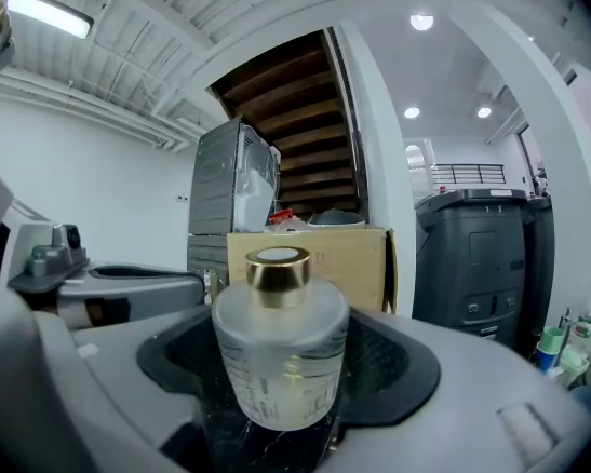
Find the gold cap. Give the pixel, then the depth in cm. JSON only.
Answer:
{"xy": [278, 278], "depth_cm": 6.3}

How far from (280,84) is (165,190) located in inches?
86.17

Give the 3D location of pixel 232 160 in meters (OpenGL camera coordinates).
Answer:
(-0.391, 0.477, -0.911)

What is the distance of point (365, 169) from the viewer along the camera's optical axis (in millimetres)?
2112

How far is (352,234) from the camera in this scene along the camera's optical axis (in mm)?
388

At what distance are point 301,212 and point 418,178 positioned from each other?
1.69 metres

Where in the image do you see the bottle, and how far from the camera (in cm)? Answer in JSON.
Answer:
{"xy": [280, 350], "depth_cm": 4.9}

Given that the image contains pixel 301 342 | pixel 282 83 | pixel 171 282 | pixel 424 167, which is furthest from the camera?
pixel 424 167

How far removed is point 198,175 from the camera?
3.431 ft

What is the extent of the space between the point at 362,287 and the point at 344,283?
48 mm

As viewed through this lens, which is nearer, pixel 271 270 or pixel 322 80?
pixel 271 270

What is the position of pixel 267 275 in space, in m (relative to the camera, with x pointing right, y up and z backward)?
(-0.011, -0.016, -0.063)

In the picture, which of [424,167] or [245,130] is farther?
[424,167]

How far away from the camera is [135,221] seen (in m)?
1.65

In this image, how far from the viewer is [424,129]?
3623 millimetres

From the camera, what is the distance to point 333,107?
4.207 ft

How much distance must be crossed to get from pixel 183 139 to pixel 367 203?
279.0 centimetres

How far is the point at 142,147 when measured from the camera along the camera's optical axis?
1584 mm

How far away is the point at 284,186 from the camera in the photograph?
7.429 ft
